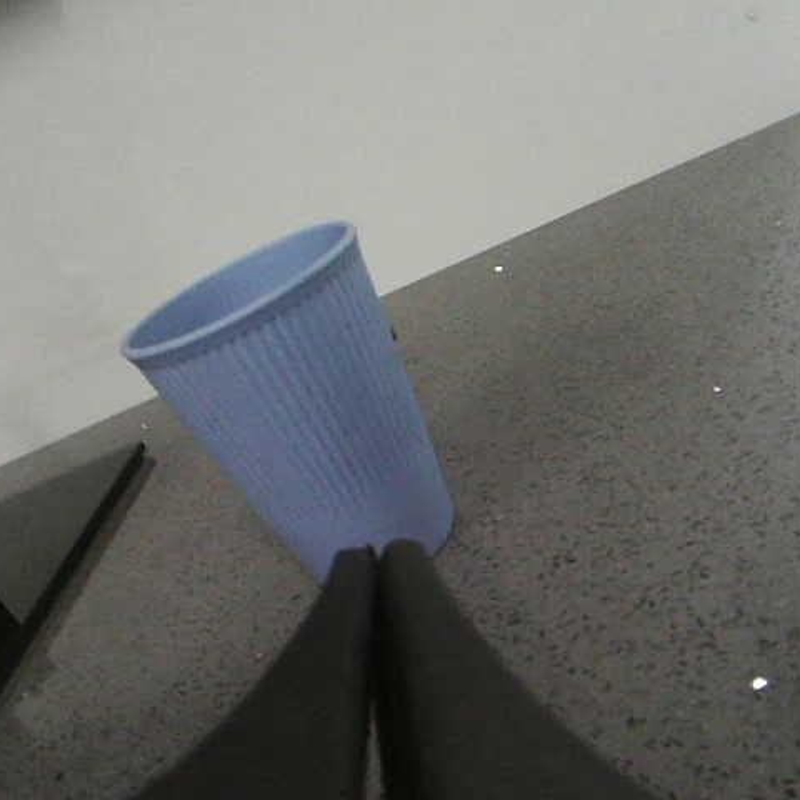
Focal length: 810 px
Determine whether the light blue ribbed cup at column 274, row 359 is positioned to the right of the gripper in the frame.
No.
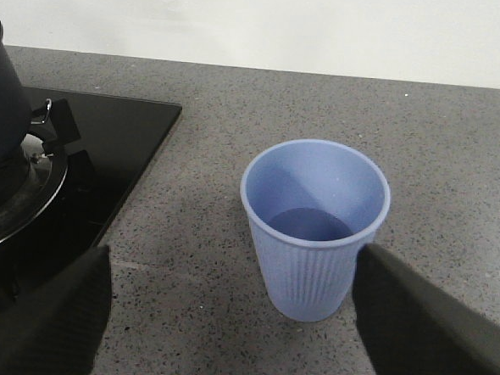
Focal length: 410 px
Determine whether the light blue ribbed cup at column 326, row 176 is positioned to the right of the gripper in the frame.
Yes.
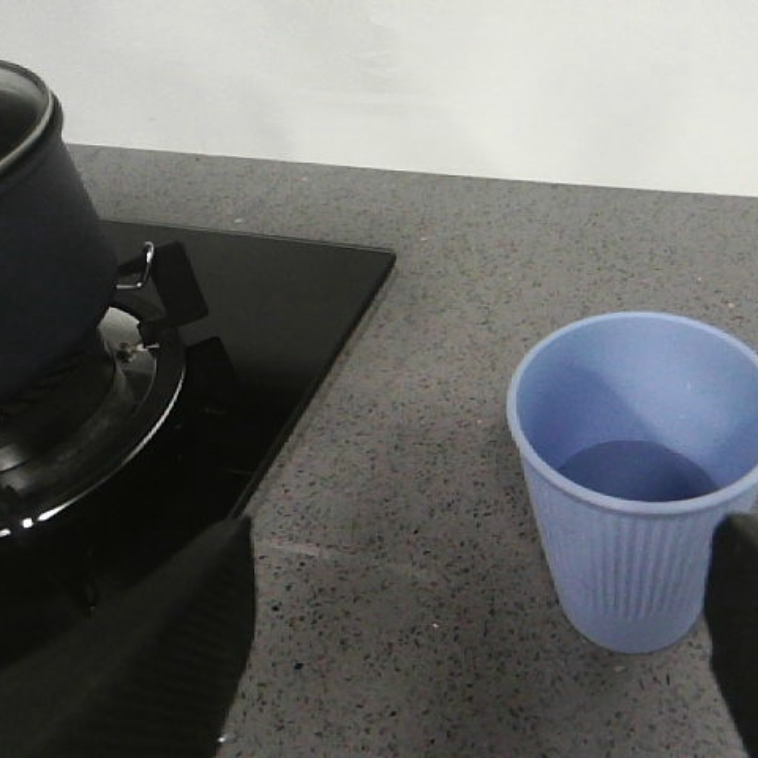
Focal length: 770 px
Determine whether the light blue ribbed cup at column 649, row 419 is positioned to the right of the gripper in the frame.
Yes.
